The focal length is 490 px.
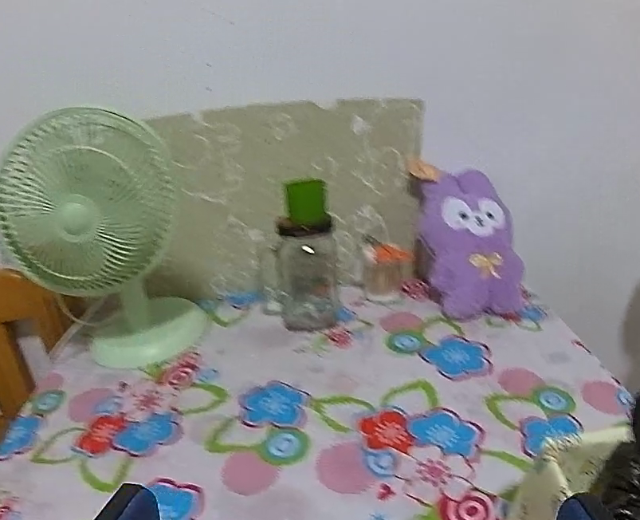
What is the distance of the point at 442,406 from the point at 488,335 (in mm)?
164

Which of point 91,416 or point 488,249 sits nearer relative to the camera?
point 91,416

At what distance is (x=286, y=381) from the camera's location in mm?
522

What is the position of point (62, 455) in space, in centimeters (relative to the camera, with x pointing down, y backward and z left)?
(18.6, -42.3, 26.8)

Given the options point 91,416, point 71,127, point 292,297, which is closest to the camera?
point 71,127

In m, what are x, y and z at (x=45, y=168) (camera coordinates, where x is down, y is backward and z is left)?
(-0.104, -0.440, 0.277)

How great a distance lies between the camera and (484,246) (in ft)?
2.061

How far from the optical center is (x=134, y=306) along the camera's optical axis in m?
0.613

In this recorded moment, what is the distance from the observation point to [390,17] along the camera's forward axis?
24.95 inches

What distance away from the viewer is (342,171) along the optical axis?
707mm

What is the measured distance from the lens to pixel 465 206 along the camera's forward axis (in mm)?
655

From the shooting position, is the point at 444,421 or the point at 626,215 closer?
the point at 444,421

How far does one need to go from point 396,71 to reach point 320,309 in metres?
0.353

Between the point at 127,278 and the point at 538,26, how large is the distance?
675mm

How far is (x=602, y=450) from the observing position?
10.53 inches

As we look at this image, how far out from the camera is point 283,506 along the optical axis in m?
0.357

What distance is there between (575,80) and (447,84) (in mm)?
221

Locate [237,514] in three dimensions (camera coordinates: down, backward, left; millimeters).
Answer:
(200, -350, 70)

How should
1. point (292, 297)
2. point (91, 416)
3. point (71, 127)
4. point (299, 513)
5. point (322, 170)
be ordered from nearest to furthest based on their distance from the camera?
point (299, 513), point (71, 127), point (91, 416), point (292, 297), point (322, 170)

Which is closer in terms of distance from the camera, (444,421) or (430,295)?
(444,421)

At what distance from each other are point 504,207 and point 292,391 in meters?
0.404

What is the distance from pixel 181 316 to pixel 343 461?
33.8cm

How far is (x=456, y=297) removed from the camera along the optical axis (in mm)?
625
